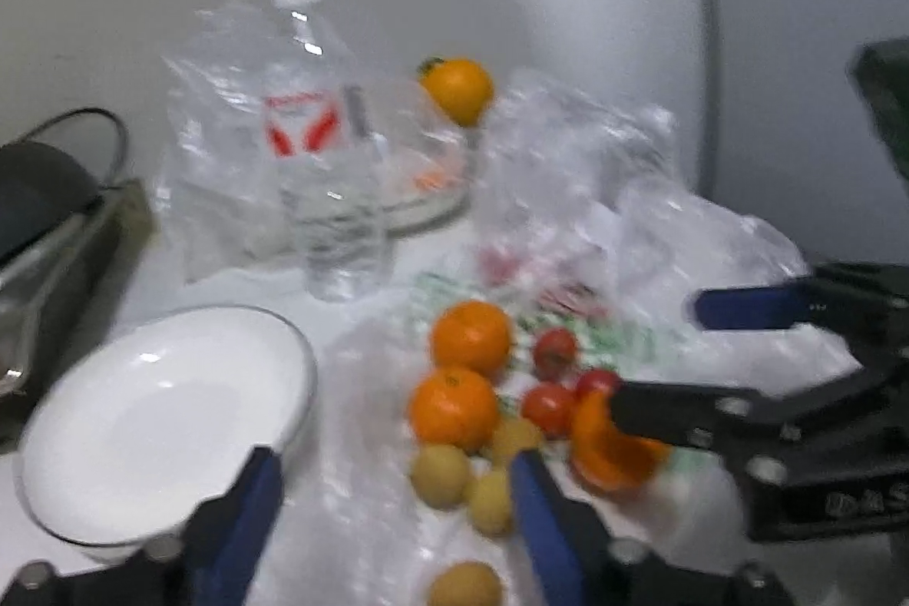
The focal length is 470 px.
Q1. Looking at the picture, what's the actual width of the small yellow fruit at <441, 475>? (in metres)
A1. approximately 0.024 m

